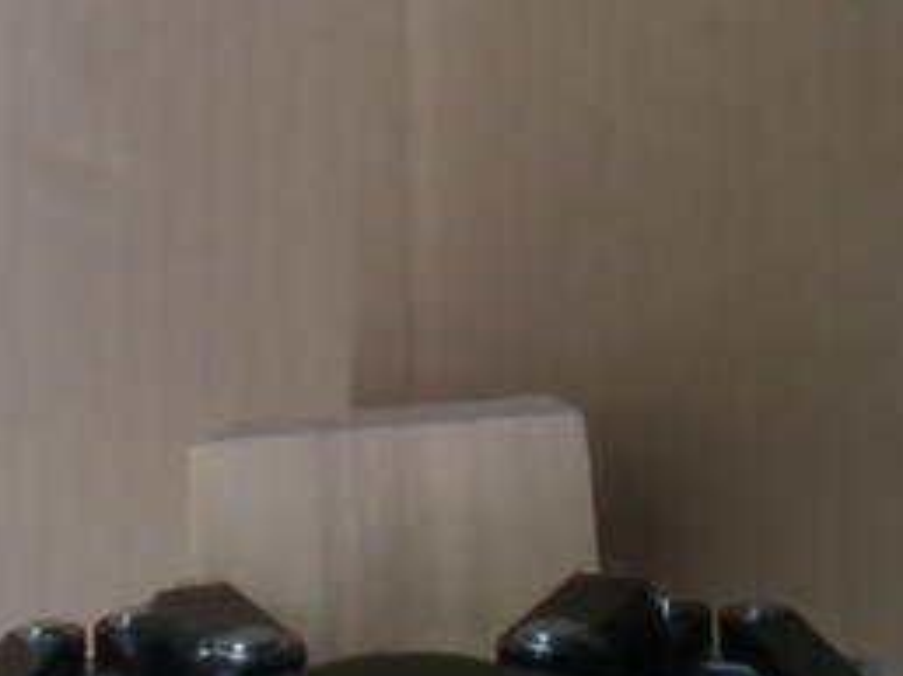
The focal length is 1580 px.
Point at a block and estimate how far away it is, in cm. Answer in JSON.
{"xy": [393, 520], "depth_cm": 19.0}
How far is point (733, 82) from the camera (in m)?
0.320
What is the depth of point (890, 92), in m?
0.320
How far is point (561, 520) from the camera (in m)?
0.191
